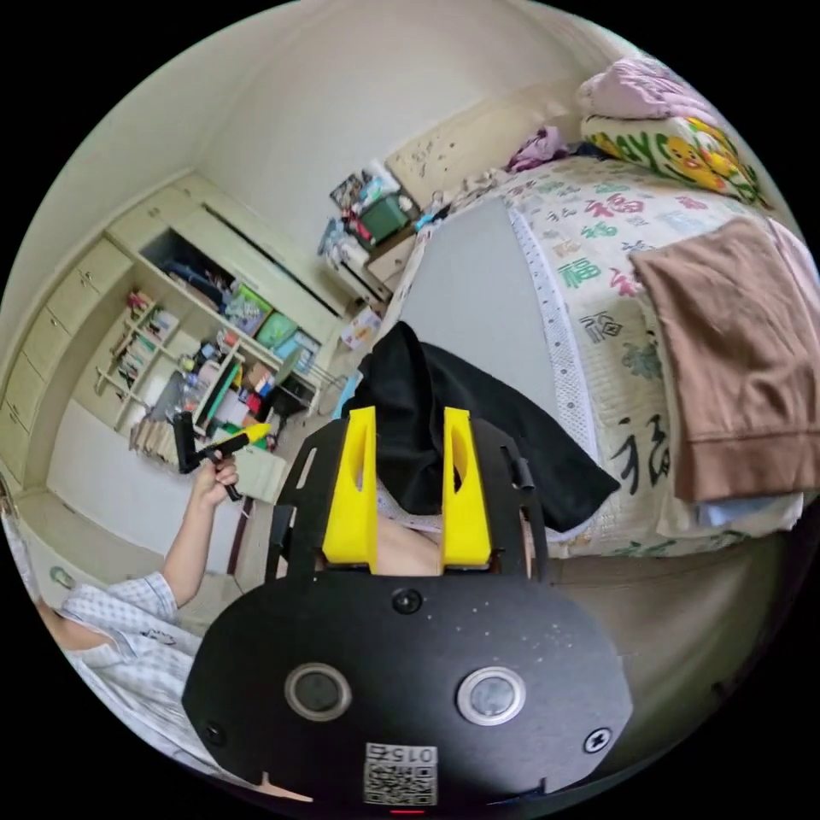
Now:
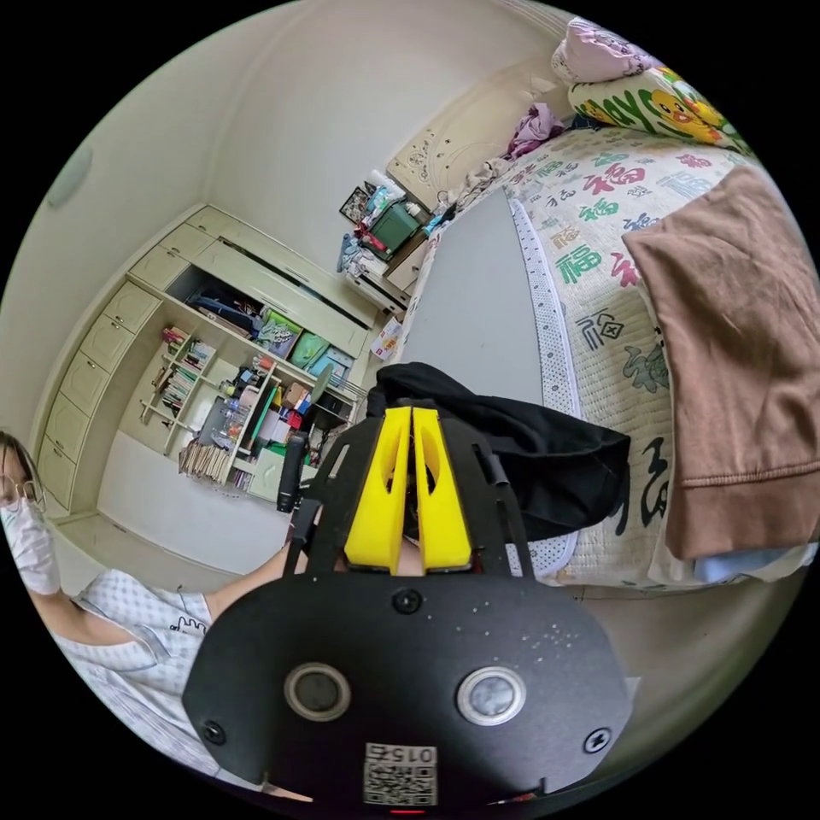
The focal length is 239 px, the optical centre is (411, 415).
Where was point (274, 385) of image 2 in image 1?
[236, 363]
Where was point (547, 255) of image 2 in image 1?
[549, 262]
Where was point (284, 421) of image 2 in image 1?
[243, 403]
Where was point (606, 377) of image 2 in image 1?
[608, 366]
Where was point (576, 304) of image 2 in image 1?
[578, 305]
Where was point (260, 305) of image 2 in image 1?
[232, 278]
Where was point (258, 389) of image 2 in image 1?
[219, 365]
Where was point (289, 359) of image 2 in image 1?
[256, 337]
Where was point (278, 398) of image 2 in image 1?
[239, 378]
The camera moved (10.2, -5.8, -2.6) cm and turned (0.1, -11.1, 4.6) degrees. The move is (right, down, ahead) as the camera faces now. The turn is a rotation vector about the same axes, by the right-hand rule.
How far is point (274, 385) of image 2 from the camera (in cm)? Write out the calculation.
Same point in image 1: (236, 363)
Lens distortion: too large to triangulate
Depth ≈ 231.5 cm
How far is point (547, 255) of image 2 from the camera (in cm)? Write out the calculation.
Same point in image 1: (549, 262)
Lens distortion: too large to triangulate
Depth ≈ 48.1 cm
